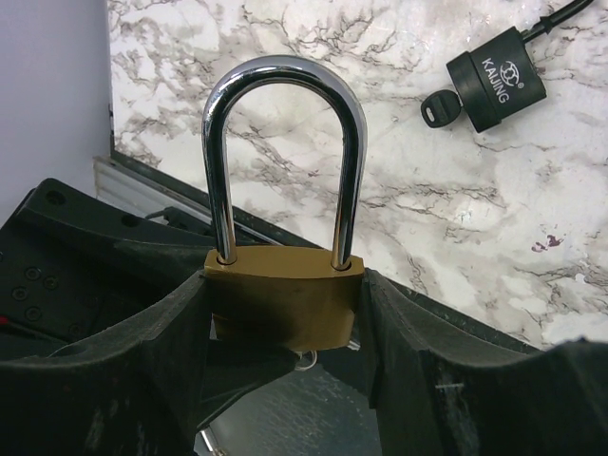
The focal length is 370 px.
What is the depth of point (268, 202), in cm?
43.6
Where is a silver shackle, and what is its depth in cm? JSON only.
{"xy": [258, 71], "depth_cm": 8.9}
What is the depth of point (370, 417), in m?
0.437
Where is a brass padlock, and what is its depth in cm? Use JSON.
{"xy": [290, 296], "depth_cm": 13.0}
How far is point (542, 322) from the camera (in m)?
0.304
